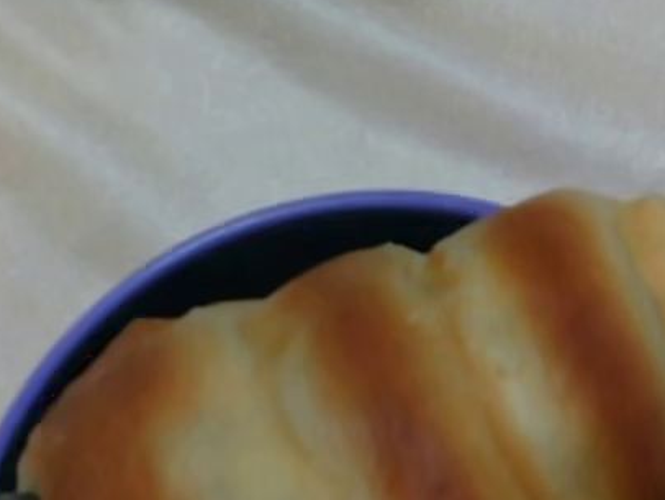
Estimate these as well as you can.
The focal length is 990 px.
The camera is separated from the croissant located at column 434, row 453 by 9.1cm.
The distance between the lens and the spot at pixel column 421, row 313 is 10.1cm.
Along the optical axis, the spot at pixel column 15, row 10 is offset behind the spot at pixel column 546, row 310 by 11.2cm.
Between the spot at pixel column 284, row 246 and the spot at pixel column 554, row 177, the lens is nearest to the spot at pixel column 284, row 246.
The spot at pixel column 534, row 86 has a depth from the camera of 20.9cm.
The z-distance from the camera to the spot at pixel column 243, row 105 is 20.9cm.
